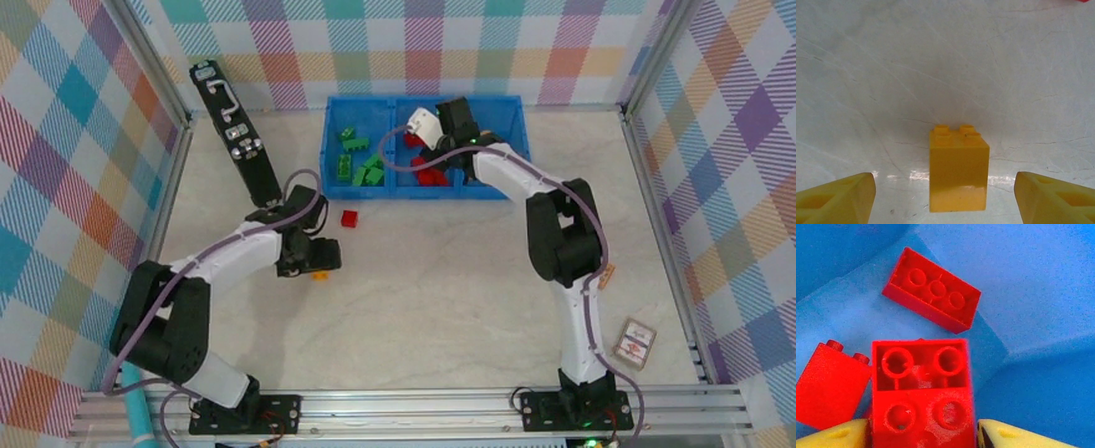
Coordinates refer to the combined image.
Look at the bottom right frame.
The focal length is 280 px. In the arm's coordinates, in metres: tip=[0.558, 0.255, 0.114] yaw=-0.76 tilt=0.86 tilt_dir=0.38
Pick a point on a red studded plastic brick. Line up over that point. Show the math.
Red studded plastic brick: pixel (923, 421)
Spot straight below the gripper: (924, 434)
Gap right in the picture ~ -0.006 m
Gap up in the picture ~ 0.004 m
Picture right, in the arm's axes = (cos(yaw), sin(yaw)) = (cos(-0.76), sin(-0.76)) = (0.725, -0.689)
Picture up, in the arm's axes = (-sin(yaw), cos(yaw)) = (0.689, 0.725)
Move = gap right * picture right + gap up * picture up = -0.006 * (0.725, -0.689) + 0.004 * (0.689, 0.725) = (-0.002, 0.007) m
Target = tip + move = (0.558, 0.255) + (-0.002, 0.007) = (0.556, 0.262) m
Length of the move = sqrt((-0.002)**2 + 0.007**2) = 0.007 m
Already lined up (within 0.02 m)? 0.007 < 0.02, so yes
